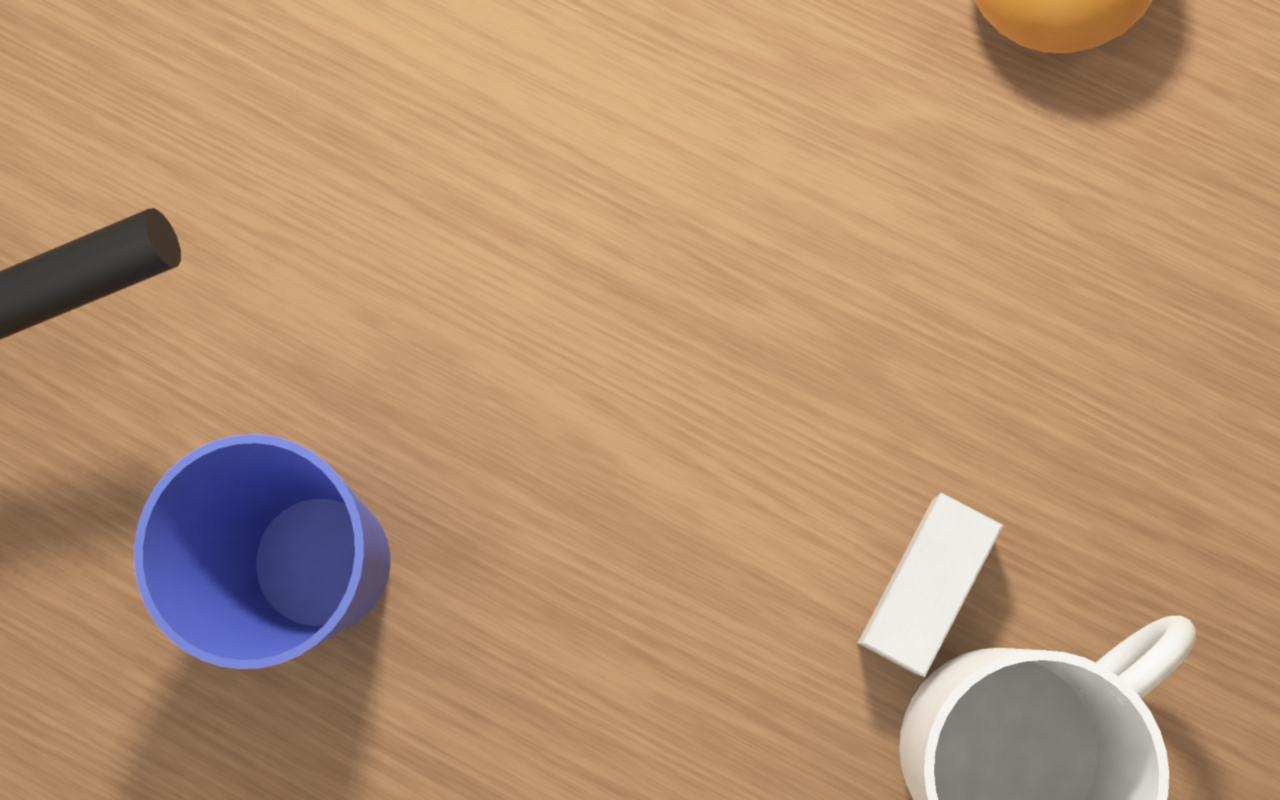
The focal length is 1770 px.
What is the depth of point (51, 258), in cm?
60.5
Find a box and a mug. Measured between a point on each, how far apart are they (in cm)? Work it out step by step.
Box: pixel (930, 584), depth ≈ 64.7 cm
Mug: pixel (1044, 723), depth ≈ 67.1 cm
Difference in the image plane ≈ 7.3 cm
Depth difference = 67.1 - 64.7 = 2.4 cm
Total distance = sqrt(difference in the image plane^2 + depth difference^2) = sqrt(7.3^2 + 2.4^2) = 7.7 cm
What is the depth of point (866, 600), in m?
0.686
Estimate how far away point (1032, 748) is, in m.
0.670
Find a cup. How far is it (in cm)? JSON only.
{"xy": [257, 553], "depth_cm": 70.2}
